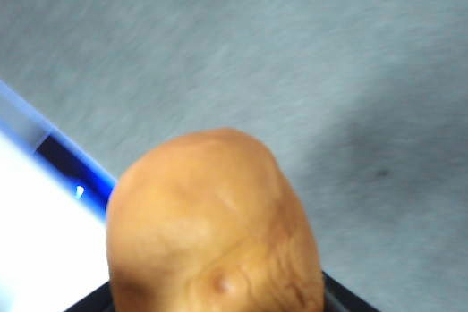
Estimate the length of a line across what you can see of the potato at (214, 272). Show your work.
Real size: about 5.3 cm
Edge pixels: (110, 273), (321, 271)
Size in pixels = sqrt((321 - 110)^2 + (273 - 271)^2) = 211 px
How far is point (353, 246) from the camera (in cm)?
29.9
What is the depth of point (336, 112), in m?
0.292
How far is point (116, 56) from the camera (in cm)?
28.9
